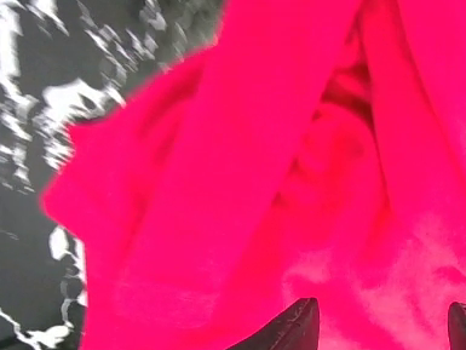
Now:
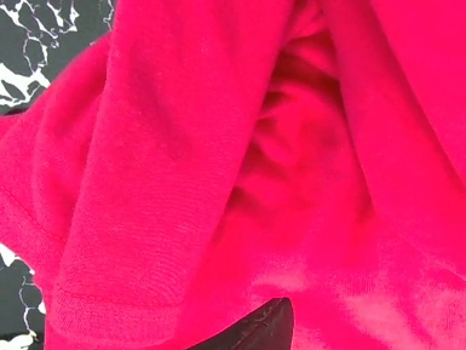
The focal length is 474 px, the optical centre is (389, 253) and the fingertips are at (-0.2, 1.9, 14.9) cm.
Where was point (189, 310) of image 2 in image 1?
[225, 298]
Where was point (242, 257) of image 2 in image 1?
[276, 250]
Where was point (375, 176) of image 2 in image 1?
[395, 180]
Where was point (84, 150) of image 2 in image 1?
[161, 151]
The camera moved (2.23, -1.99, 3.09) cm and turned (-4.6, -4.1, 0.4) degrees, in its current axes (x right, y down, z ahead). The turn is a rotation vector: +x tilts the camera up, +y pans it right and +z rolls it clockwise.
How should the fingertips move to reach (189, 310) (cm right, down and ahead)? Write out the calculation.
Match in image 1: (225, 298)
Lens distortion: small
Without the rotation = (225, 298) rotated by (4.6, 4.1, -0.4) degrees = (263, 260)
Shift in x = 263 − 189 = 74 px
Pixels from centre = 263 − 389 = -126 px
Depth = (focal length × move right − pixels from centre × move ahead) / shift = (474 × 2.23 − (-126) × 3.09) / 74 = (1057.02 − (-389.34)) / 74 = 1446.36 / 74 = 19.5 cm
Right of the camera = (x − centre x) × depth / focal length = (189 − 389) × 19.5 / 474 = -8.2 cm
Down from the camera = (y − centre y) × depth / focal length = (310 − 253) × 19.5 / 474 = 2.3 cm
Offset = (right, down, depth) − fingertips = (-8.2, 2.3, 19.5) − (-0.2, 1.9, 14.9) = (-8.0, 0.4, 4.6) cm
Between the fingers? no
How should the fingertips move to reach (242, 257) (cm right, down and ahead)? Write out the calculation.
Match in image 1: (276, 250)
Lens distortion: small
Without the rotation = (276, 250) rotated by (4.6, 4.1, -0.4) degrees = (311, 213)
Shift in x = 311 − 242 = 69 px
Pixels from centre = 311 − 389 = -78 px
Depth = (focal length × move right − pixels from centre × move ahead) / shift = (474 × 2.23 − (-78) × 3.09) / 69 = (1057.02 − (-241.02)) / 69 = 1298.04 / 69 = 18.8 cm
Right of the camera = (x − centre x) × depth / focal length = (242 − 389) × 18.8 / 474 = -5.8 cm
Down from the camera = (y − centre y) × depth / focal length = (257 − 253) × 18.8 / 474 = 0.2 cm
Offset = (right, down, depth) − fingertips = (-5.8, 0.2, 18.8) − (-0.2, 1.9, 14.9) = (-5.6, -1.7, 3.9) cm
Between the fingers? no
